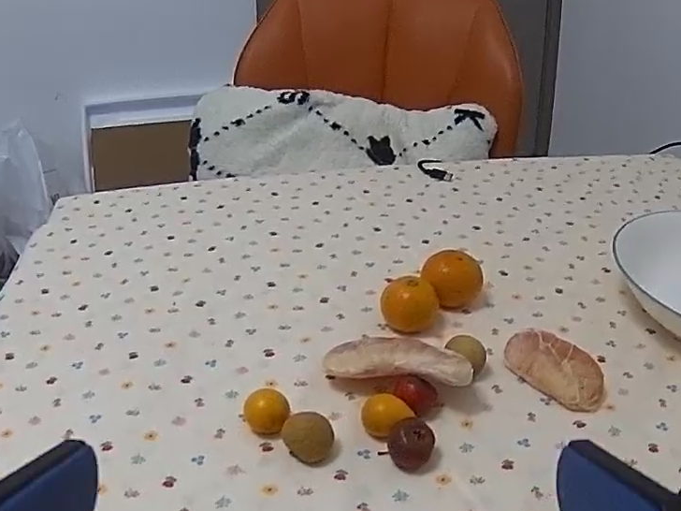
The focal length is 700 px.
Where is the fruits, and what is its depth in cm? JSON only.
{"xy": [405, 368], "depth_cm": 39.7}
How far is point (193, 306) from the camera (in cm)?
50.4
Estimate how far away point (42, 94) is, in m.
1.785
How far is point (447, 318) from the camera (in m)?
0.488
